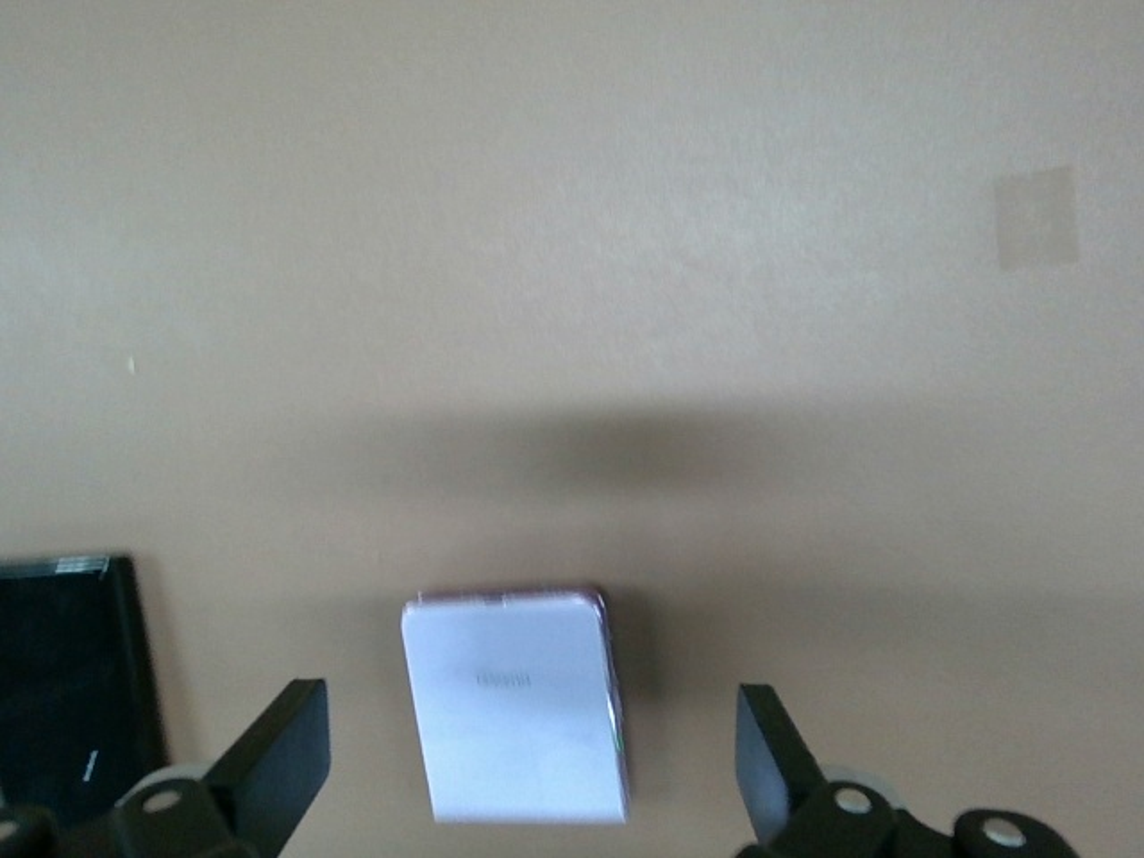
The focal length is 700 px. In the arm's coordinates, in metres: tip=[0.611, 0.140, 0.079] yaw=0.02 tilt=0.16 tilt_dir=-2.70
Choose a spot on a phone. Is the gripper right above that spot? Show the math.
Phone: at (515, 771)
Going straight down, the gripper lands at: (583, 572)
Error right in the image ≈ -0.023 m
Error up in the image ≈ -0.071 m
Image right, in the arm's axes = (cos(yaw), sin(yaw)) = (cos(0.02), sin(0.02)) = (1.000, 0.020)
Image up, in the arm's axes = (-sin(yaw), cos(yaw)) = (-0.020, 1.000)
Move = error right · image right + error up · image up = -0.023 · (1.000, 0.020) + (-0.071) · (-0.020, 1.000) = (-0.022, -0.071) m
New position = tip + move = (0.611, 0.140) + (-0.022, -0.071) = (0.589, 0.069) m
Length of the move = √((-0.022)² + (-0.071)²) = 0.074 m
Lined up (within 0.02 m)? 0.074 ≥ 0.02, so no
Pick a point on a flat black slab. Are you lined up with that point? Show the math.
Flat black slab: at (63, 690)
Going straight down, the gripper lands at: (583, 572)
Error right in the image ≈ -0.209 m
Error up in the image ≈ -0.051 m
Image right, in the arm's axes = (cos(yaw), sin(yaw)) = (cos(0.02), sin(0.02)) = (1.000, 0.020)
Image up, in the arm's axes = (-sin(yaw), cos(yaw)) = (-0.020, 1.000)
Move = error right · image right + error up · image up = -0.209 · (1.000, 0.020) + (-0.051) · (-0.020, 1.000) = (-0.208, -0.055) m
New position = tip + move = (0.611, 0.140) + (-0.208, -0.055) = (0.403, 0.085) m
Length of the move = √((-0.208)² + (-0.055)²) = 0.215 m
Lined up (within 0.02 m)? 0.215 ≥ 0.02, so no
